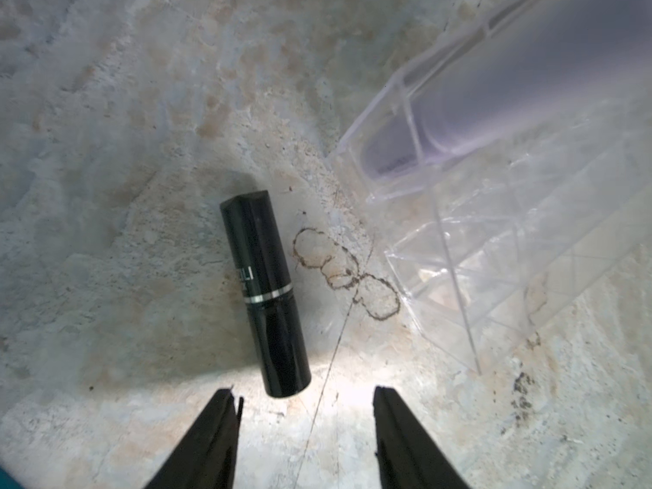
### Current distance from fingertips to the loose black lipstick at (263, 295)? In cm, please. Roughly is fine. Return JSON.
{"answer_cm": 4}

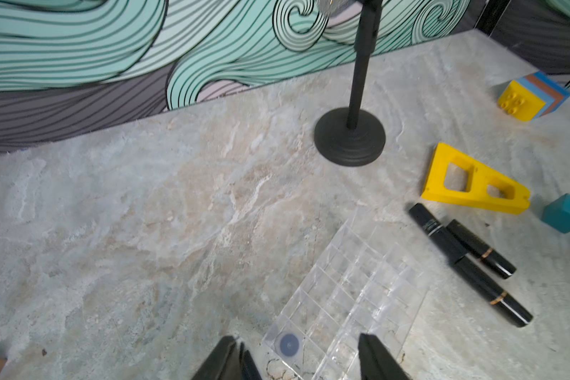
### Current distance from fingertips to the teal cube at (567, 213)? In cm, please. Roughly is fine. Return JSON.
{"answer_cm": 38}

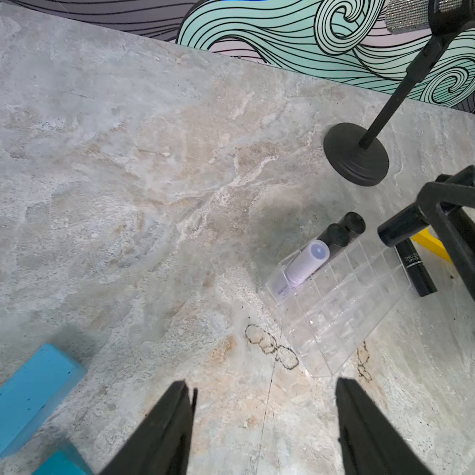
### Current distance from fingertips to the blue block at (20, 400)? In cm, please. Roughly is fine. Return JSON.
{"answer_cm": 18}

